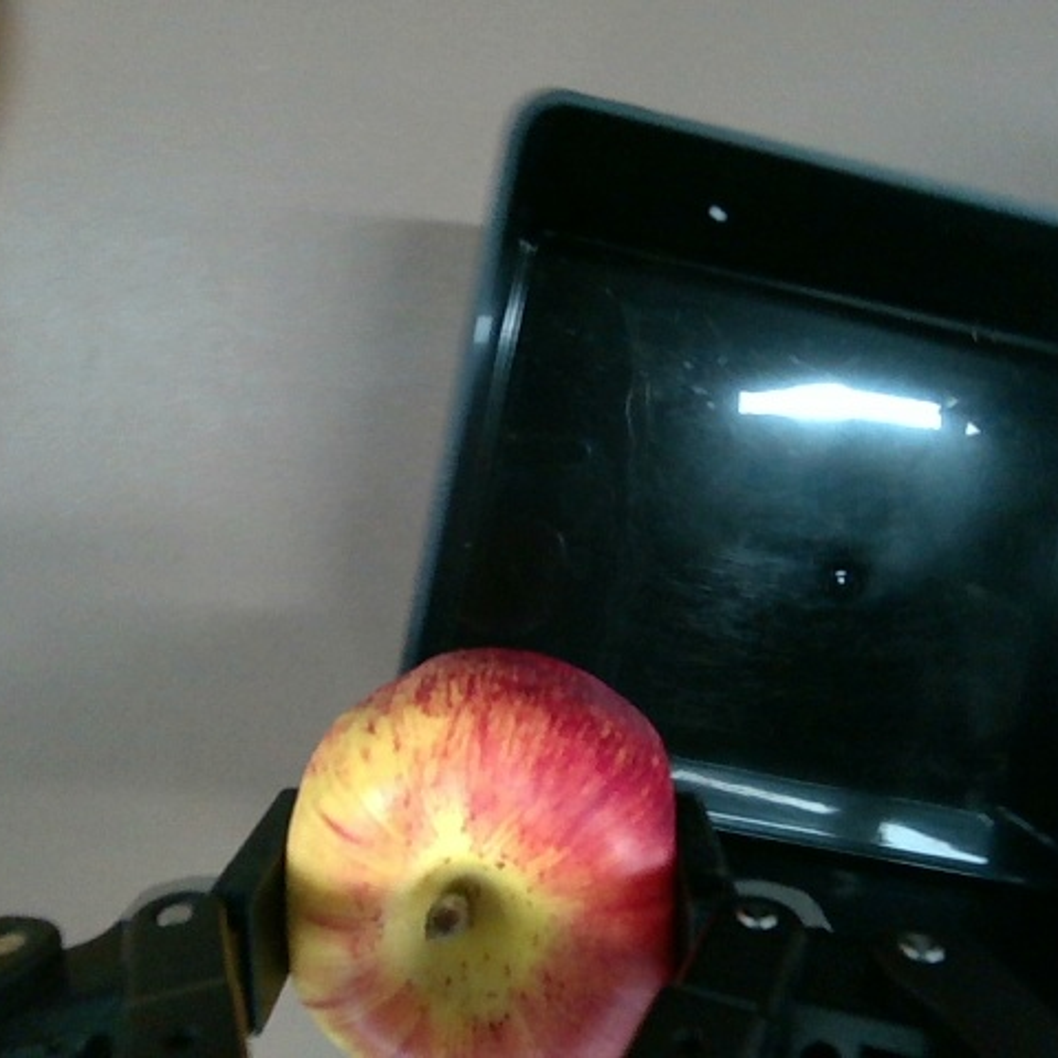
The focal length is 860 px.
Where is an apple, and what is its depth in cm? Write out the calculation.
Position in the image: (481, 849)
Edges: (287, 854), (675, 854)
Size in the image = 675 - 287 = 388 px
True size ≈ 5.9 cm
Distance = focal length · true size / size in the image = 860 · 5.9 / 388 = 13.1 cm
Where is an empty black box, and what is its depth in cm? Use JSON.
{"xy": [823, 552], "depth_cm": 34.0}
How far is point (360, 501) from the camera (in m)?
0.33
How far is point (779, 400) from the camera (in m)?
0.33
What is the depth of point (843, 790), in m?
0.35
